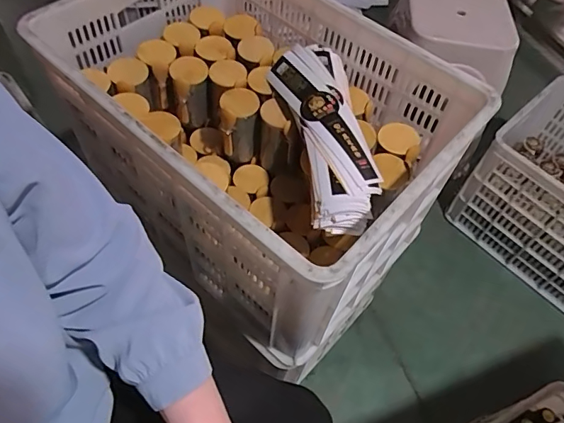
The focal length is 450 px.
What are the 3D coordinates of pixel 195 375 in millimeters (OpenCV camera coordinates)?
(-80, 151, 417)

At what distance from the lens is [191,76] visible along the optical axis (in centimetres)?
77.2

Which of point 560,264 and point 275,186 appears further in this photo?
point 560,264

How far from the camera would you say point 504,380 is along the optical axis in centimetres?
110.9

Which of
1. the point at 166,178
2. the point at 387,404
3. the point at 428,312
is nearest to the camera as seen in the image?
the point at 166,178

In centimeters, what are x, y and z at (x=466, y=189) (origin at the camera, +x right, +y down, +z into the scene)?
(52.0, -6.2, 126.8)

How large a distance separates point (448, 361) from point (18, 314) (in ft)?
3.498

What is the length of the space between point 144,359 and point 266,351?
405mm

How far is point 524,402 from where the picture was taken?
85.5cm

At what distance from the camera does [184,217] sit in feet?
2.240

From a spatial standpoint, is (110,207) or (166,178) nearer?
(110,207)

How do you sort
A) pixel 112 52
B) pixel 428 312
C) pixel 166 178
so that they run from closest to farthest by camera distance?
pixel 166 178, pixel 112 52, pixel 428 312

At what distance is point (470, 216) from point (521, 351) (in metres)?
0.385

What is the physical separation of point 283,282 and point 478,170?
858 mm

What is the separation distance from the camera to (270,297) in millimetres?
638

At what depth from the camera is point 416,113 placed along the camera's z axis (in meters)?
0.764

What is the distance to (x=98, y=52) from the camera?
2.574 feet

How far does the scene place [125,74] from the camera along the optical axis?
79.2 cm

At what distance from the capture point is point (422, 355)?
1139 mm

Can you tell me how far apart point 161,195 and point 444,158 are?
1.367 ft

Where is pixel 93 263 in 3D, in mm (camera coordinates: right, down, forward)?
(-162, 45, 391)

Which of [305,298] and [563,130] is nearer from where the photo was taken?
[305,298]

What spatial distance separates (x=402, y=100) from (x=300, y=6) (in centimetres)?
24.6
